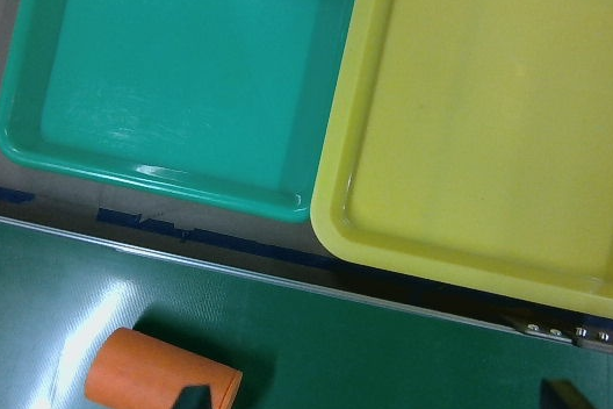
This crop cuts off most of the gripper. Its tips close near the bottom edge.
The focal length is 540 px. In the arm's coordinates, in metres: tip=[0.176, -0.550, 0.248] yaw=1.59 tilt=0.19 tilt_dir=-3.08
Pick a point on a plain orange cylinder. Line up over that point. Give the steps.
Plain orange cylinder: at (137, 377)
Spot straight below the gripper: (355, 314)
Gap right in the picture ~ -0.130 m
Gap up in the picture ~ -0.031 m
Picture right, in the arm's axes = (cos(yaw), sin(yaw)) = (cos(1.59), sin(1.59)) = (-0.019, 1.000)
Picture up, in the arm's axes = (-sin(yaw), cos(yaw)) = (-1.000, -0.019)
Move = gap right * picture right + gap up * picture up = -0.130 * (-0.019, 1.000) + (-0.031) * (-1.000, -0.019) = (0.033, -0.129) m
Target = tip + move = (0.176, -0.550) + (0.033, -0.129) = (0.209, -0.679) m
Distance to move = sqrt(0.033**2 + (-0.129)**2) = 0.133 m
Lined up to begin with (within 0.02 m)? 0.133 >= 0.02, so no
